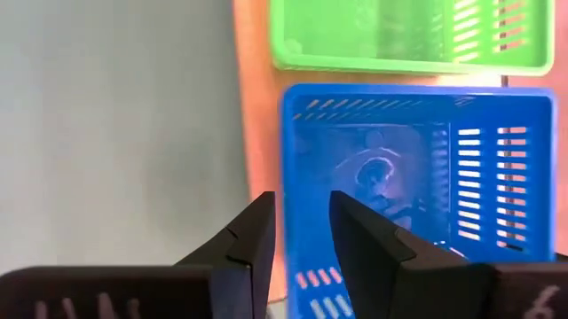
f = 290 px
Query: What lateral correction lines the TCP up with the blue basket located at column 390, row 177? Answer in a sentence.
Result: Relative to the jaws, the side-to-side position of the blue basket located at column 390, row 177 is 6.1 centimetres right.
Query: Tool tip moves 4 centimetres along its heading. Still short of the blue basket located at column 390, row 177 afterwards? Answer yes or no.
Result: Yes
